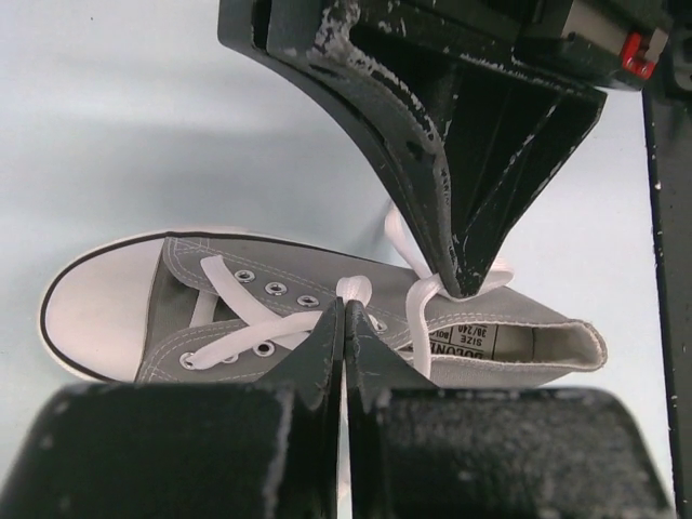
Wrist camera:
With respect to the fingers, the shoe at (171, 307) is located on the left.
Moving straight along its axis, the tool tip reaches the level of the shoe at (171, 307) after 25 millimetres.
